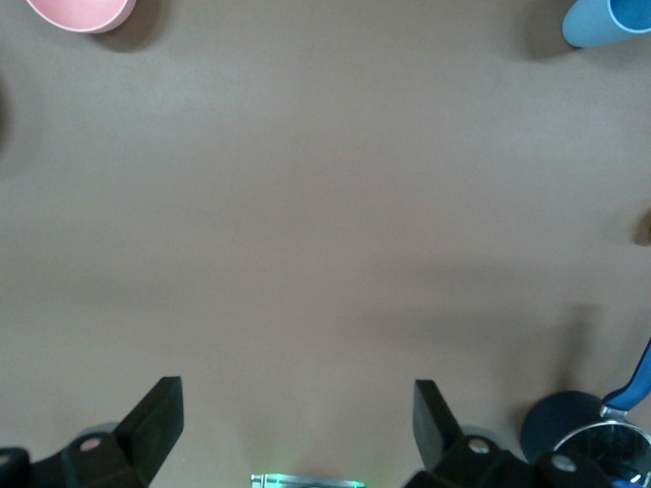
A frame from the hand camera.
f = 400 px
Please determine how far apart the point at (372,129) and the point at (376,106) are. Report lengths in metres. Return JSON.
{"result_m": 0.031}
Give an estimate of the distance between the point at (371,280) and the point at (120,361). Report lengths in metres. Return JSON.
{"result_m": 0.414}
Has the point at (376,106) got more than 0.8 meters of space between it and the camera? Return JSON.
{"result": false}
